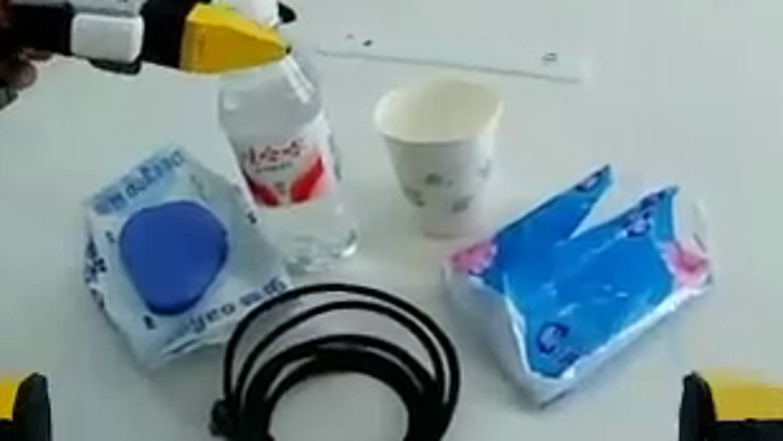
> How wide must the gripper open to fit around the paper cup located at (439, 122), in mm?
~60 mm.
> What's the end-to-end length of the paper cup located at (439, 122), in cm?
~10.1 cm.
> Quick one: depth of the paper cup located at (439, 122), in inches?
~12.8 in.
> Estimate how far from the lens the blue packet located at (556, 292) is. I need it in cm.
~25.5 cm.
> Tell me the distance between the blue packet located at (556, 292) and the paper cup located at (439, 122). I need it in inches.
~4.9 in.
